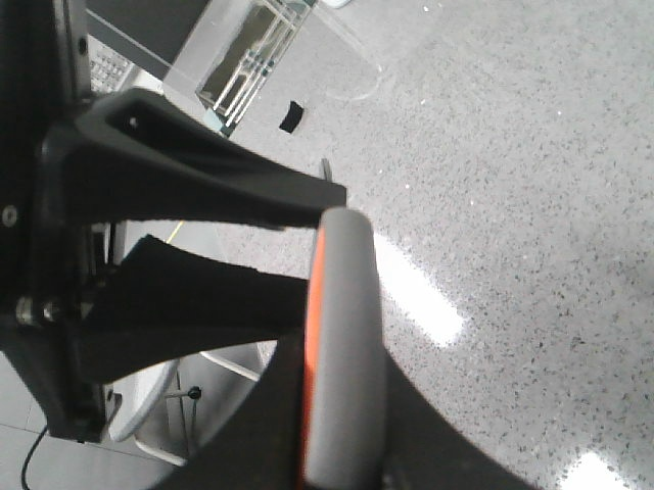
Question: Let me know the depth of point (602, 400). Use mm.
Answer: roughly 275 mm

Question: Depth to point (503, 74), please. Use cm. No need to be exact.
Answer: roughly 46 cm

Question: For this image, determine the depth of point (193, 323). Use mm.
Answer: roughly 143 mm

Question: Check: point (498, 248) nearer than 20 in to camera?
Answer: yes

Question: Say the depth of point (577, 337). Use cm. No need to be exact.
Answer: roughly 30 cm

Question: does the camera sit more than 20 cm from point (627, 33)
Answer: yes

